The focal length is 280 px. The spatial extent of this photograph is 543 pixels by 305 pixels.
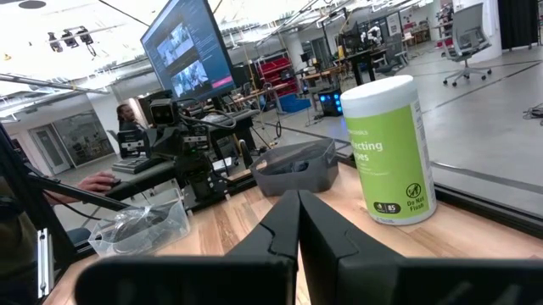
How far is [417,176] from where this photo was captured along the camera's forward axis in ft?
1.328

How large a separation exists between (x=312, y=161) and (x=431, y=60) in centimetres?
617.5

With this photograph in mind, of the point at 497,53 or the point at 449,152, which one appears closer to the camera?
the point at 449,152

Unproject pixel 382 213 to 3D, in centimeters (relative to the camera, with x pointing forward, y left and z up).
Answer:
(43.9, -17.5, -9.7)

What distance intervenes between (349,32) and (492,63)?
2.623m

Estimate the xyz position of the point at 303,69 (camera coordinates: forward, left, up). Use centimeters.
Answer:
(550.4, -61.7, 167.3)

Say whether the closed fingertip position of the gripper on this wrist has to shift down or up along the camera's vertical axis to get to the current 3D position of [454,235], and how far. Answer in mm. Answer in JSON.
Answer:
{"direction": "down", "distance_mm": 95}

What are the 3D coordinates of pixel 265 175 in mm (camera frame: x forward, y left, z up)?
(669, 16, -54)

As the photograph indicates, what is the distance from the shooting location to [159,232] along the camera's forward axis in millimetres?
605

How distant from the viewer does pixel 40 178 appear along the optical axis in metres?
0.628

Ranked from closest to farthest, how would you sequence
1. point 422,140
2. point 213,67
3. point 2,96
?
1. point 422,140
2. point 213,67
3. point 2,96

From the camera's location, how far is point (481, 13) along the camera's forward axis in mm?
4015

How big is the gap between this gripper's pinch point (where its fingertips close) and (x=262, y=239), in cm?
4.5

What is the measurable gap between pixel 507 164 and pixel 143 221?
2.379 meters

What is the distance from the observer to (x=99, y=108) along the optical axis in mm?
4872

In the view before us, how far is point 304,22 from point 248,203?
18.164 ft

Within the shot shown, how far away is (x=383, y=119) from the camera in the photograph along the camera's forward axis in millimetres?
378

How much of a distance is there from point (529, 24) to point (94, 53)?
7032 mm

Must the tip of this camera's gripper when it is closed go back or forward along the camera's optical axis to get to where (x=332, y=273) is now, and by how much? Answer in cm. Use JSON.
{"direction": "back", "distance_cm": 4.5}

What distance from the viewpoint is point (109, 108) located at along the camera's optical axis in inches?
193.62

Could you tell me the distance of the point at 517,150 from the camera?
208.6 cm

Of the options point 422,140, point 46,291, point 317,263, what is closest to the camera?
point 317,263

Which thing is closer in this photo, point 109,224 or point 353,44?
point 109,224

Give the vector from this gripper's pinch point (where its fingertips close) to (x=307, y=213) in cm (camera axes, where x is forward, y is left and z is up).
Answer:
(-2.4, 0.0, 0.0)

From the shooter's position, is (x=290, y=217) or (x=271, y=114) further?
(x=271, y=114)

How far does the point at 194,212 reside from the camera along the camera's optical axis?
0.737 metres

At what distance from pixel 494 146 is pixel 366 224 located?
245.1 centimetres
